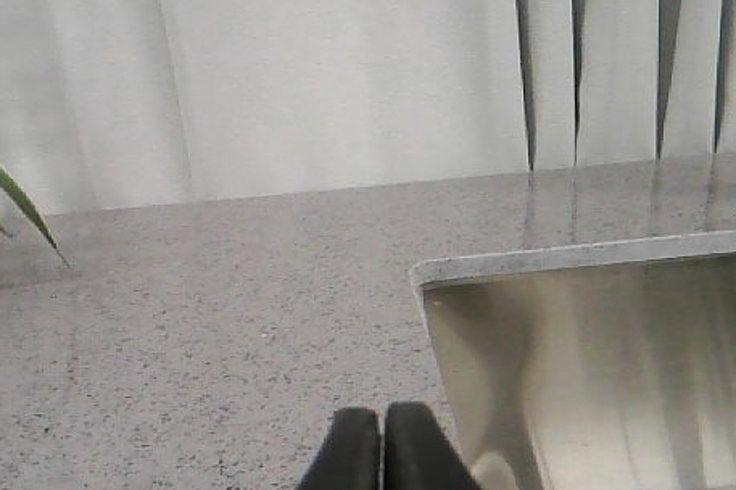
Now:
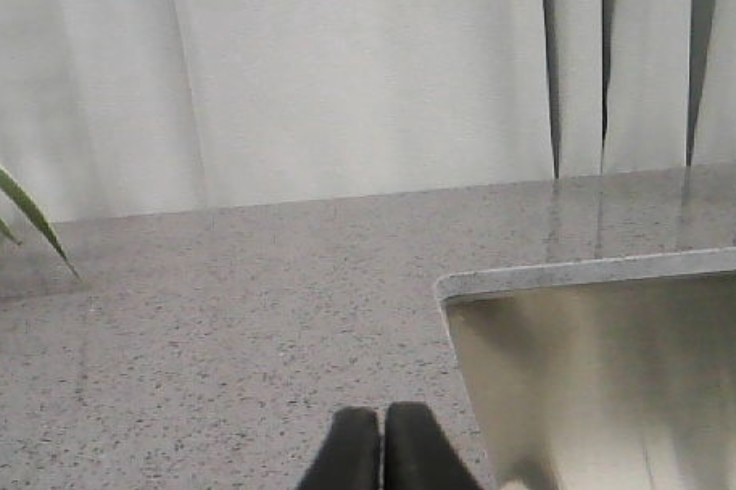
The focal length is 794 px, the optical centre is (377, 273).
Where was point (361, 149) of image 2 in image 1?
[343, 143]
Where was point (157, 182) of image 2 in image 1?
[144, 176]
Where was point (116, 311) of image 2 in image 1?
[105, 298]
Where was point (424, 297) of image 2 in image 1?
[400, 282]
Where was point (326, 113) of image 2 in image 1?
[308, 108]
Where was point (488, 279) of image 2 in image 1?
[463, 266]
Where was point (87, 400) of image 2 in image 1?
[78, 379]
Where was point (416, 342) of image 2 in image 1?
[392, 323]
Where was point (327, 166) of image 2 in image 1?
[310, 160]
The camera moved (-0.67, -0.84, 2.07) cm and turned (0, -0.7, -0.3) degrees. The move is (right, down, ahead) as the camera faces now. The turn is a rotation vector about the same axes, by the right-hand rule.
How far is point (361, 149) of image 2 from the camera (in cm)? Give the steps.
Same point in image 1: (343, 143)
Lens distortion: small
Corrected for the turn = (343, 143) rotated by (0, 0.7, 0.3) degrees = (353, 143)
Parallax in x = 353 - 361 = -8 px, too small to triangulate
Estimated depth: about 62.0 cm
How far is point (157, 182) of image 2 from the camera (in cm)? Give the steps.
Same point in image 1: (144, 176)
Lens distortion: small
Corrected for the turn = (144, 176) rotated by (0, 0.7, 0.3) degrees = (155, 175)
Parallax in y = 175 - 182 = -7 px, too small to triangulate
Estimated depth: about 62.0 cm
